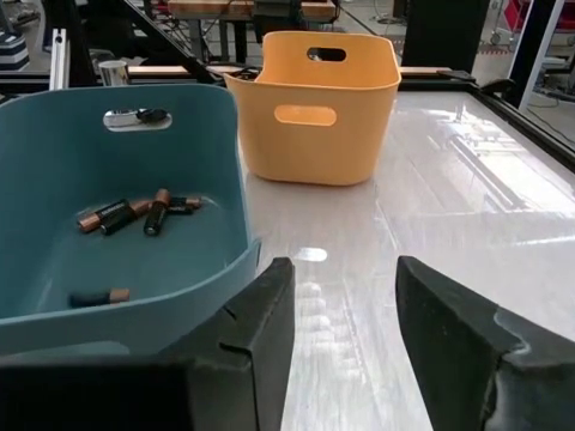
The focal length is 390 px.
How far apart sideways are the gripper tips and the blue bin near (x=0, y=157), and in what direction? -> Best guess: 9.8 in left.
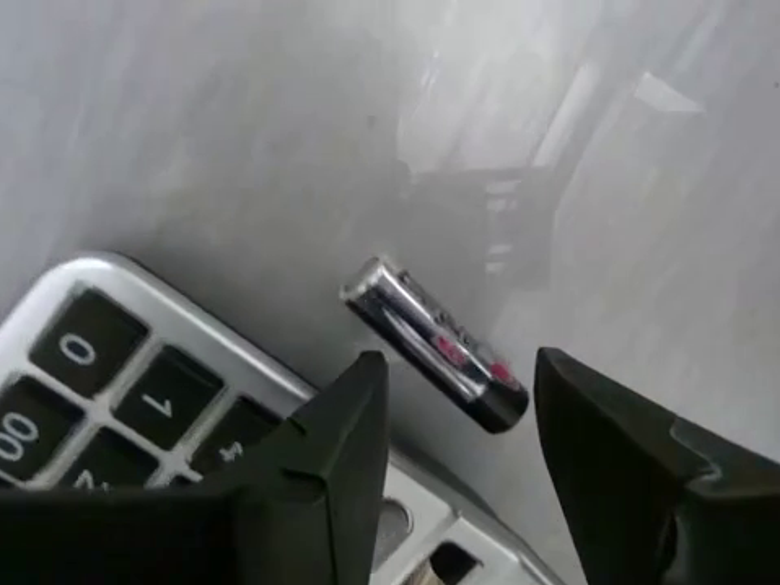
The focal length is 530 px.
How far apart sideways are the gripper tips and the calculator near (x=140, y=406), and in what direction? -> Best guess: 2.4 in left.
